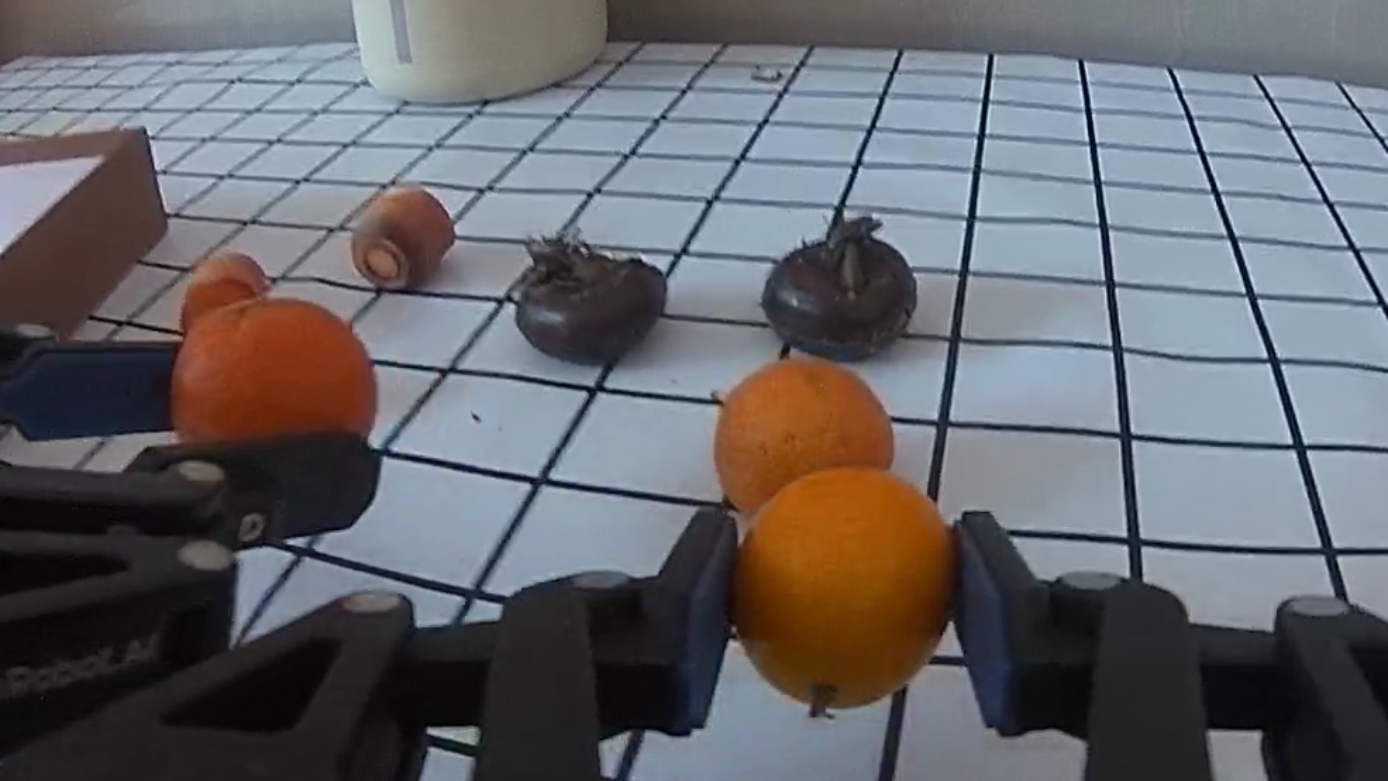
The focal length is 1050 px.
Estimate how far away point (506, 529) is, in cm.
23.2
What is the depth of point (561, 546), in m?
0.227
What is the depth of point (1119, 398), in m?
0.277
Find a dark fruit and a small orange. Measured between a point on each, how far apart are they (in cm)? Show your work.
Dark fruit: at (843, 293), depth ≈ 28.3 cm
Small orange: at (264, 364), depth ≈ 17.2 cm
Difference across the image ≈ 10.7 cm
Depth difference = 28.3 - 17.2 = 11.1 cm
Distance = √(difference across the image² + depth difference²) = √(10.7² + 11.1²) = 15.4 cm
